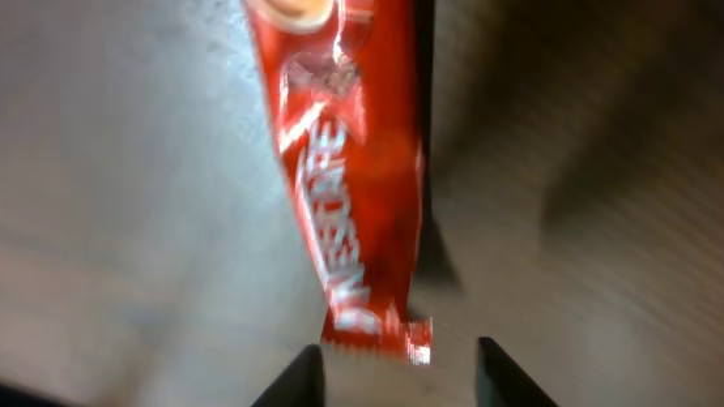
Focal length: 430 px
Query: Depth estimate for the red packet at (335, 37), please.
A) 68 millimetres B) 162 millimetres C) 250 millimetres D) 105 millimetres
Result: A) 68 millimetres
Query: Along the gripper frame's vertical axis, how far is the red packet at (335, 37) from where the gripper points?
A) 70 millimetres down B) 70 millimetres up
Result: B) 70 millimetres up
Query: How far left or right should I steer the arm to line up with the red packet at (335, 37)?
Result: 9 millimetres left
